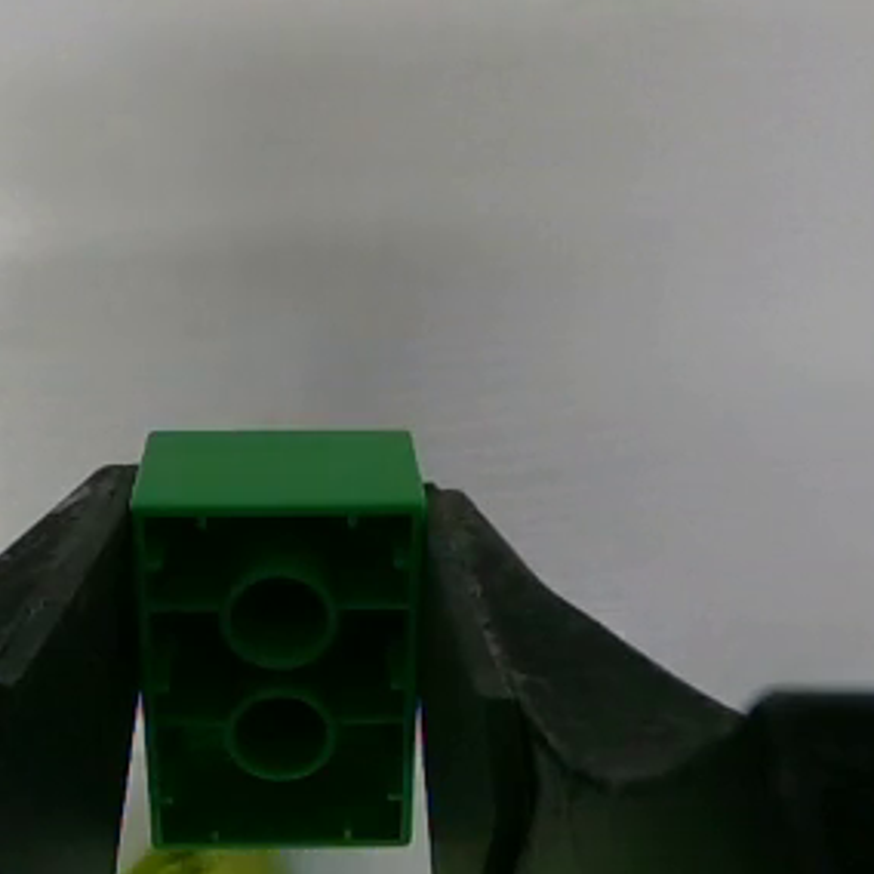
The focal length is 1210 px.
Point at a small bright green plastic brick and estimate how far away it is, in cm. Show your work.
Location: (278, 533)
Endpoints: (278, 432), (278, 844)
Size in the image = 844 − 432 = 412 px
Real size ≈ 4.8 cm
Distance = focal length × real size ÷ size in the image = 1210 × 4.8 ÷ 412 = 14.1 cm
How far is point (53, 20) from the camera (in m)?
0.215
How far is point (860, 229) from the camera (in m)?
0.248
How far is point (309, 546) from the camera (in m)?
0.131
